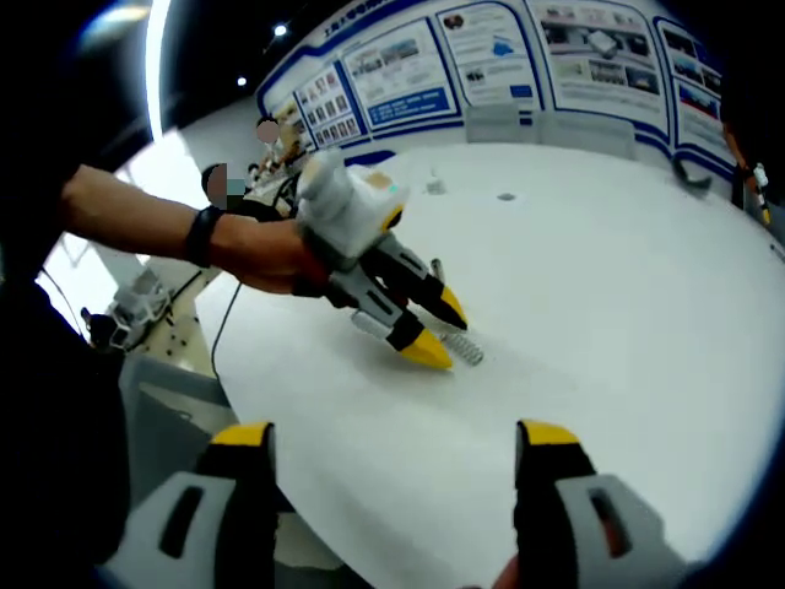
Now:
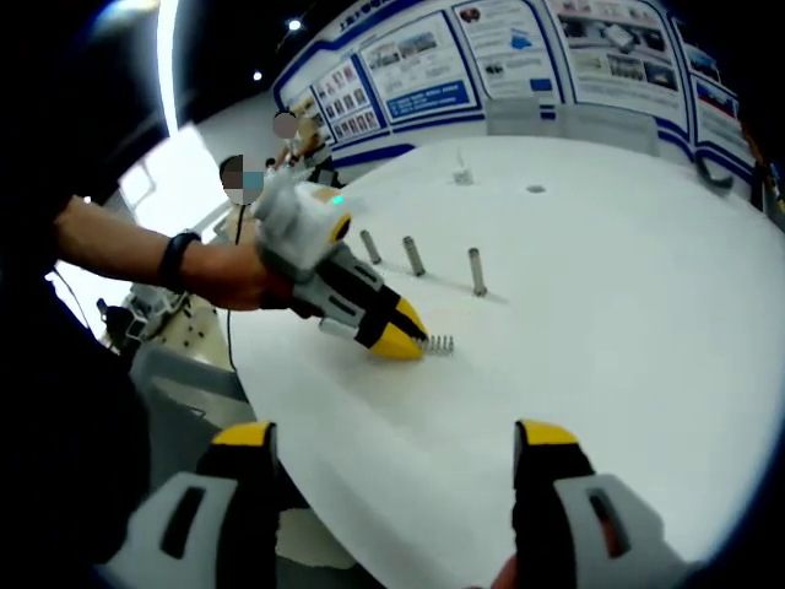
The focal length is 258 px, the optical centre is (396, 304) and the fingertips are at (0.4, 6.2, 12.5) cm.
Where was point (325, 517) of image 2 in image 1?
[312, 520]
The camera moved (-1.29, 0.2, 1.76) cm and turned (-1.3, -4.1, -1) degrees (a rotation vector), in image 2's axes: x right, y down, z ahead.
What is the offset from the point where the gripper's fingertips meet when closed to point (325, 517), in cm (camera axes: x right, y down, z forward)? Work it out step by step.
In image 1: (312, 520)
Lens distortion: too large to triangulate
Depth ≈ 15.7 cm
Right of the camera ≈ -6.0 cm
Down from the camera ≈ 18.1 cm
From the fingertips = (right, down, depth) - fingertips = (-6.0, 18.1, 15.7) - (0.4, 6.2, 12.5) = (-6.4, 11.9, 3.2) cm
If I closed now, would that point be between the fingertips? no
